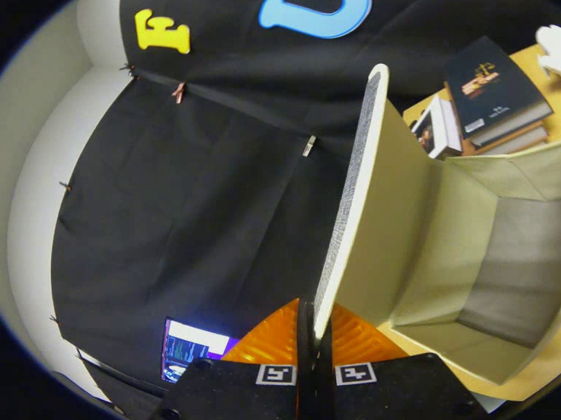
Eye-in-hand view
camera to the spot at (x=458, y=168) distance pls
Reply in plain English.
From the lens, the spot at (x=458, y=168) is about 10 inches away.
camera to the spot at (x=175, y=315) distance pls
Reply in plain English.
From the lens, the spot at (x=175, y=315) is about 34 inches away.
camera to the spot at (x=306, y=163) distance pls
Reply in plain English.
From the lens, the spot at (x=306, y=163) is about 39 inches away.
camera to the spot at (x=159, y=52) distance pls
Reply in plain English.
From the lens, the spot at (x=159, y=52) is about 27 inches away.
